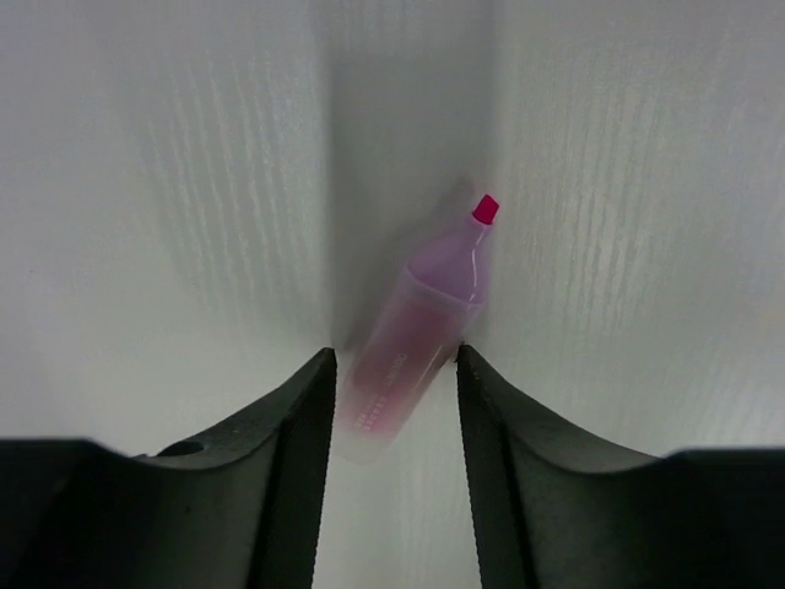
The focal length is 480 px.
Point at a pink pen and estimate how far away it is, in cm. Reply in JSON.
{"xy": [439, 291], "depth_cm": 12.8}
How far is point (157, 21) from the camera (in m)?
0.106
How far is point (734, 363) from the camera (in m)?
0.139
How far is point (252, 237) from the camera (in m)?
0.134
